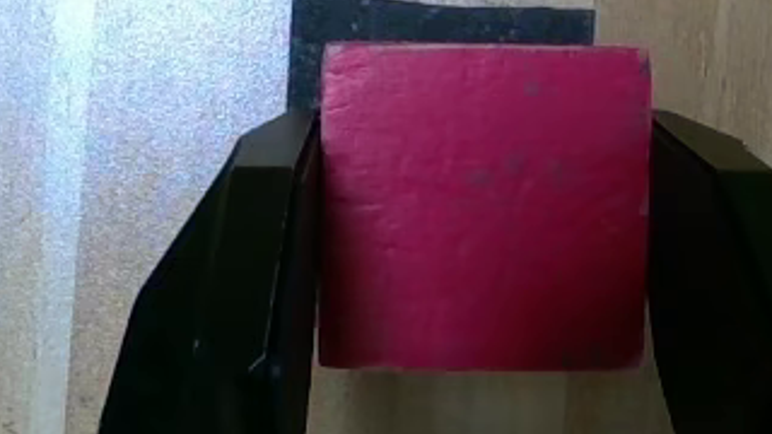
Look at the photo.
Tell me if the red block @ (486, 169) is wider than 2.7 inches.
no
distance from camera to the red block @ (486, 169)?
Depth: 4.7 inches.
